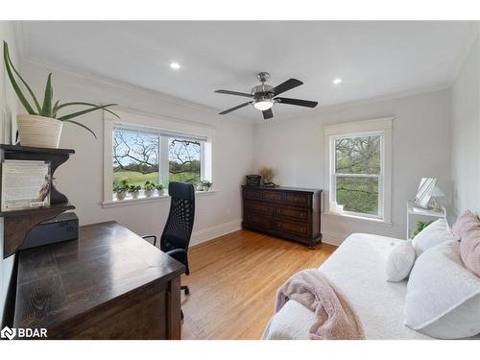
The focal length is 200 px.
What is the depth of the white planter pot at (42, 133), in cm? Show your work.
Endpoints: (17, 129), (62, 129)
True size ≈ 18.9 cm
Apparent size = 62 - 17 = 45 px
Distance from the camera = focal length × true size / apparent size = 200 × 18.9 / 45 = 84.0 cm
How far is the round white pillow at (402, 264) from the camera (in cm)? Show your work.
Endpoints: (407, 240), (394, 282)
True size ≈ 28.0 cm
Apparent size = √((407 - 394)² + (282 - 240)²) = 44 px
Distance from the camera = focal length × true size / apparent size = 200 × 28.0 / 44 = 127.3 cm
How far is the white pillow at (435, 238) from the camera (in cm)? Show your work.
Endpoints: (413, 246), (449, 226)
True size ≈ 30.4 cm
Apparent size = √((449 - 413)² + (246 - 226)²) = 41 px
Distance from the camera = focal length × true size / apparent size = 200 × 30.4 / 41 = 148.3 cm
